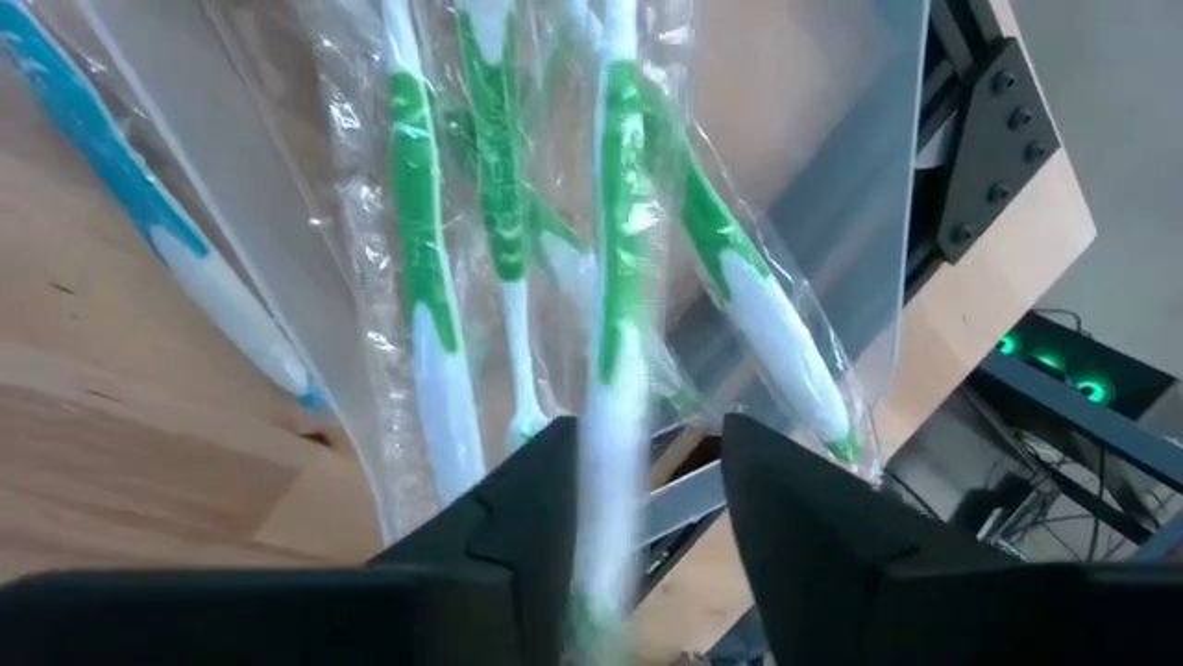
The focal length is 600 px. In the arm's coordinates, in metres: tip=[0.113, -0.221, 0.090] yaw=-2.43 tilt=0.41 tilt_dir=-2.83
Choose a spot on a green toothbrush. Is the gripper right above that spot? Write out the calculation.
Green toothbrush: at (620, 278)
Where the gripper would land: (582, 331)
Error right in the picture ≈ 0.002 m
Error up in the picture ≈ 0.021 m
Picture right, in the arm's axes = (cos(yaw), sin(yaw)) = (cos(-2.43), sin(-2.43)) = (-0.757, -0.653)
Picture up, in the arm's axes = (-sin(yaw), cos(yaw)) = (0.653, -0.757)
Move = error right × picture right + error up × picture up = 0.002 × (-0.757, -0.653) + 0.021 × (0.653, -0.757) = (0.012, -0.017) m
Goal = tip + move = (0.113, -0.221) + (0.012, -0.017) = (0.125, -0.238) m
Length of the move = √(0.012² + (-0.017)²) = 0.021 m
Lined up (within 0.02 m)? 0.021 ≥ 0.02, so no
